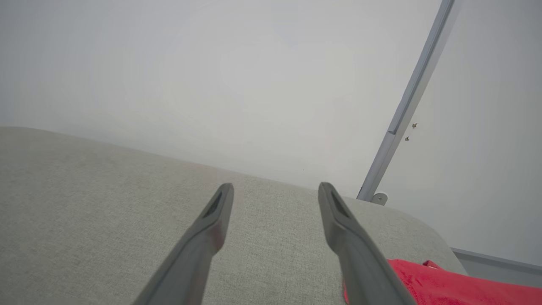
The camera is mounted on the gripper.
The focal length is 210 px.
I need to know if the spot at 209,147 is closer than 100 centimetres to the camera. Yes or no?
yes
I need to know if the spot at 67,108 is closer than 100 centimetres to the camera. Yes or no?
yes
I need to know if the spot at 404,214 is closer than 90 centimetres to the camera. Yes or no?
yes
I need to know if the spot at 427,202 is closer than 40 centimetres to the camera. Yes or no?
no
I need to know if the spot at 151,192 is closer than 50 centimetres to the camera. Yes or no?
yes
I need to know if the spot at 307,103 is closer than 30 centimetres to the camera. Yes or no?
no
What depth does the camera see the spot at 329,164 at (centimeters)?
56
